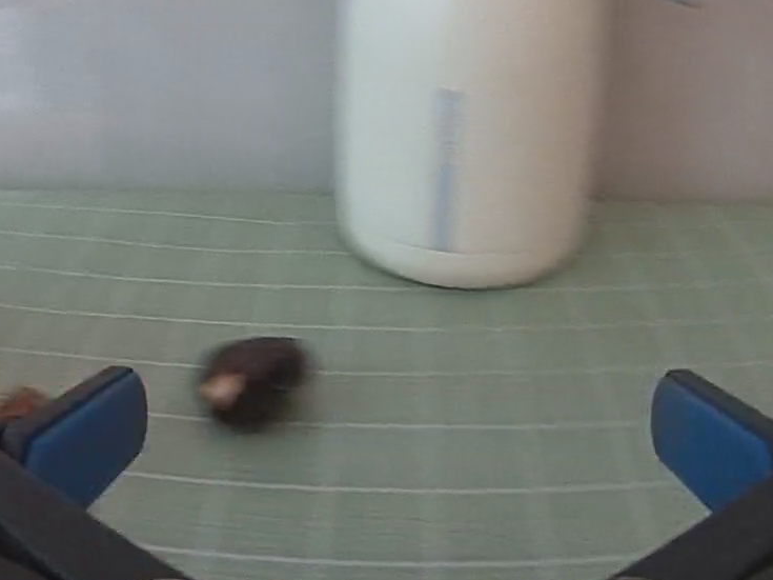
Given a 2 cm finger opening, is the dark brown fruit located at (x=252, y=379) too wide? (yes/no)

Yes

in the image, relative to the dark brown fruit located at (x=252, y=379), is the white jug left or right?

Right

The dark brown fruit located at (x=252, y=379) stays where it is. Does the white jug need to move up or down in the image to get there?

Down

